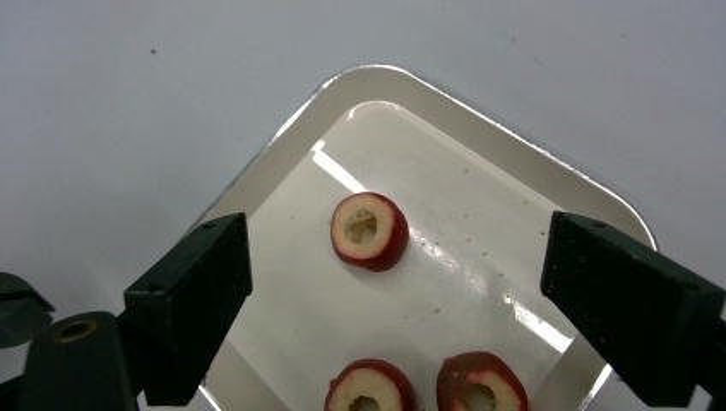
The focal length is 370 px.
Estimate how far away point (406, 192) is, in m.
0.163
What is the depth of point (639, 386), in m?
0.069
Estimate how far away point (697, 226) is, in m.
0.140
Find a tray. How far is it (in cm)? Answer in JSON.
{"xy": [382, 136], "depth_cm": 17.4}
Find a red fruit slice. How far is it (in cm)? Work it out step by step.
Position in the image: (368, 225)
Opposite edges: (333, 219), (407, 242)
Span in the image = sqrt((407 - 333)**2 + (242 - 219)**2) = 77 px
Real span ~ 3.0 cm
Distance from the camera = focal length * real span / span in the image = 370 * 3.0 / 77 = 14.4 cm
